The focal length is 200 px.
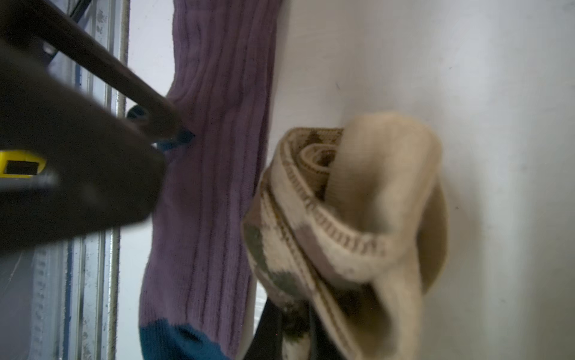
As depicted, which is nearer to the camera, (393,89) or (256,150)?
(393,89)

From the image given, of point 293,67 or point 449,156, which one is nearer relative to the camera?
point 449,156

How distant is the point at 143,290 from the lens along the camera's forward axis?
5.56 inches

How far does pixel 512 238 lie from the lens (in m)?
0.086

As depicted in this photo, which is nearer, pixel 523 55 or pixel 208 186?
pixel 523 55

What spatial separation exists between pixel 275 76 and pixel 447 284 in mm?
137

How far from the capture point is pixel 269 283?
0.246 ft

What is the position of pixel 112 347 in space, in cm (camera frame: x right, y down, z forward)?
(-15.8, 14.1, 17.7)

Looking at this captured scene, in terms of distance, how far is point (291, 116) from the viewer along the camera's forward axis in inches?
4.78

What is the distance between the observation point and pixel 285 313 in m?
0.071

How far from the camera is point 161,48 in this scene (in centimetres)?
16.0

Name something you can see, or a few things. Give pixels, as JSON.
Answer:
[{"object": "beige argyle sock", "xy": [358, 217]}]

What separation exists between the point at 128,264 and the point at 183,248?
0.086 m

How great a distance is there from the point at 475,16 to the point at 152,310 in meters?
0.239

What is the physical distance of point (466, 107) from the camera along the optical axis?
91mm

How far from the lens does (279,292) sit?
2.86 inches

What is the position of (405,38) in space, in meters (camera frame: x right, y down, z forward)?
(0.056, -0.064, 0.101)
